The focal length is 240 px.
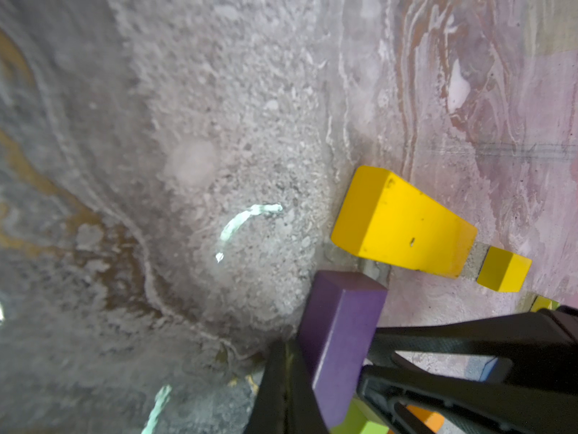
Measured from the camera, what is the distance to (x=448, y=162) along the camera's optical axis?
5.09 inches

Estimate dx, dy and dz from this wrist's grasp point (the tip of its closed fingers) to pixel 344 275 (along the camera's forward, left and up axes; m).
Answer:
(0.004, -0.024, 0.027)

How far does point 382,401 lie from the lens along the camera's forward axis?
4.12 inches

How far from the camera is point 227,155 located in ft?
0.218

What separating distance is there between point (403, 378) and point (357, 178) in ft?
0.250

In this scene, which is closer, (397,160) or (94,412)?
(94,412)

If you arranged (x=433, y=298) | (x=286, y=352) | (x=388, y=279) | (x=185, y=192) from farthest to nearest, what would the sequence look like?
(x=433, y=298) > (x=388, y=279) > (x=286, y=352) > (x=185, y=192)

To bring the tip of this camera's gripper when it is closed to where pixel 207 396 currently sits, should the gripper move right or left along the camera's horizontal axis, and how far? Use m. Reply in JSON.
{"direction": "left", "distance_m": 0.027}

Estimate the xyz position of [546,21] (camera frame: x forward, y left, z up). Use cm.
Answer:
(14.7, -15.5, 11.0)

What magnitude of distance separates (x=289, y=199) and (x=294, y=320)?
4.7 centimetres

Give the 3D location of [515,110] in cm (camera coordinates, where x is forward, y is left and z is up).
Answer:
(15.6, -14.4, 6.3)

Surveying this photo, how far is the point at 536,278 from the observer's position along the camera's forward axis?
312 mm

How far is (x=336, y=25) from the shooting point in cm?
7.4

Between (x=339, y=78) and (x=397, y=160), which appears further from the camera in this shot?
(x=397, y=160)

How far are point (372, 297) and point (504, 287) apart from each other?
168 mm

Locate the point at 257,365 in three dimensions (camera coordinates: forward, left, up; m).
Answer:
(0.093, 0.012, -0.053)

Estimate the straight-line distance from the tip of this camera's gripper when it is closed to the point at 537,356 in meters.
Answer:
0.104

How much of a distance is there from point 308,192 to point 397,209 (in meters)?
0.033

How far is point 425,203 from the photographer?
3.85 inches

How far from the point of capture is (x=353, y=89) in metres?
0.084

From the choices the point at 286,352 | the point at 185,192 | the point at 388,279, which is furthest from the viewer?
the point at 388,279

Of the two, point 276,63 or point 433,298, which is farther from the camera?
point 433,298

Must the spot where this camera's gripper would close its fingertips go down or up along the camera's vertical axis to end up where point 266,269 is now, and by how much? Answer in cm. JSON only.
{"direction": "up", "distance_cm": 3.2}

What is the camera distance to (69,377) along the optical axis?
2.37 inches

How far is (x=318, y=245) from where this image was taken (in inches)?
3.69

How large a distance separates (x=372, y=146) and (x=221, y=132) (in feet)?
0.198

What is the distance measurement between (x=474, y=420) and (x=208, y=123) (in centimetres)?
12.3
